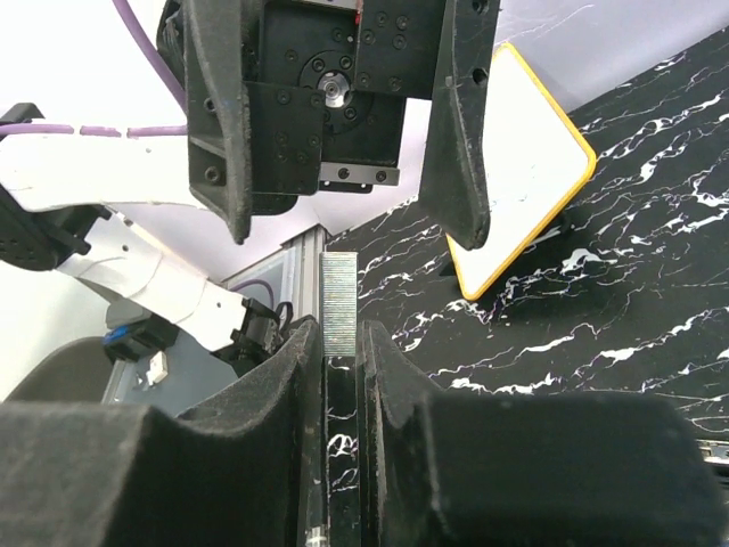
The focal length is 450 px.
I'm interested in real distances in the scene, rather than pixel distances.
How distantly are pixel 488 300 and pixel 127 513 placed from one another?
544mm

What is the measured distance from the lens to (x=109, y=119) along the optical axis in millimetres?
688

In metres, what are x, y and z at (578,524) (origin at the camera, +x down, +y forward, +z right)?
(0.016, 0.029, 0.014)

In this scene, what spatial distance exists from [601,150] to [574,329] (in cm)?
26.5

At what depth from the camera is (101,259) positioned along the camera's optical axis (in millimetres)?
441

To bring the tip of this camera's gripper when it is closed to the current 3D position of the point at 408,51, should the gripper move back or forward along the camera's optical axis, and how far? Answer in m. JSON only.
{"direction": "forward", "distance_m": 0.054}

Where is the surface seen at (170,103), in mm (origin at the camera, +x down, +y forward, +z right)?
(-263, 669, -294)

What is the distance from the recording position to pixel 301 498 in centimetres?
8.0

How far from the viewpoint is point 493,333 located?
51.6 cm

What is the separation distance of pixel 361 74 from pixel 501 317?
385mm

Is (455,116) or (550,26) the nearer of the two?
(455,116)

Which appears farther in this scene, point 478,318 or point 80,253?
point 478,318

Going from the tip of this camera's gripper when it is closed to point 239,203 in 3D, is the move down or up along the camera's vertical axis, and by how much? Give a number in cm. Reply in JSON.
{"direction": "up", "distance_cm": 4.1}

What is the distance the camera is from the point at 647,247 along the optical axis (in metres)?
0.471

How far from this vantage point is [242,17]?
0.554ft

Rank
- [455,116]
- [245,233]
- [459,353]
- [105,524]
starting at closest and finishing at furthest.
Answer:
[105,524], [245,233], [455,116], [459,353]

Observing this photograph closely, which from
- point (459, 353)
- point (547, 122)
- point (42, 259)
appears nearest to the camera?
point (42, 259)

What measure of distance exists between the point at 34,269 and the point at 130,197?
0.151 metres

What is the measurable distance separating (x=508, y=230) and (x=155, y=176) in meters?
0.351

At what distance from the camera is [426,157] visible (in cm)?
21.0

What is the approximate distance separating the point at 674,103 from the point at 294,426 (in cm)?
68.0

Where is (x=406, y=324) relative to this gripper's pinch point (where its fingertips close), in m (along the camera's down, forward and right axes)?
(0.045, 0.449, 0.062)

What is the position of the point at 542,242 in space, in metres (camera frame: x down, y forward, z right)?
(-0.044, 0.553, 0.219)

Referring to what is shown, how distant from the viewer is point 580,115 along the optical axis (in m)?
0.641

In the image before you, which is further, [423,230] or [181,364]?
[181,364]

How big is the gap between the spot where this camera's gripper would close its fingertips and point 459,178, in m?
0.077

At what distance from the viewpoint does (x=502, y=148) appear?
539mm
